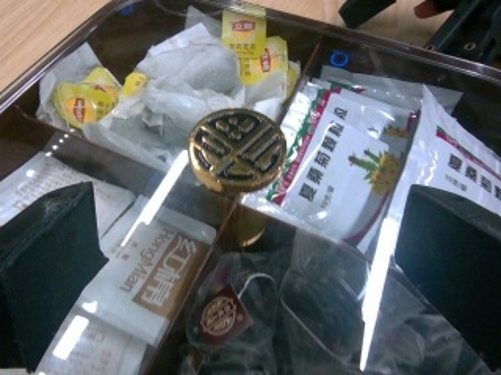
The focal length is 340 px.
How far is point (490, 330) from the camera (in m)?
0.07
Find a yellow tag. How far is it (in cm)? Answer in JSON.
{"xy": [245, 27], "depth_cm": 21.0}
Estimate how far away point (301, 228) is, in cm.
13.9
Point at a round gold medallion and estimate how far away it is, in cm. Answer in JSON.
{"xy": [237, 146], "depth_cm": 11.2}
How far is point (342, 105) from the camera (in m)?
0.19
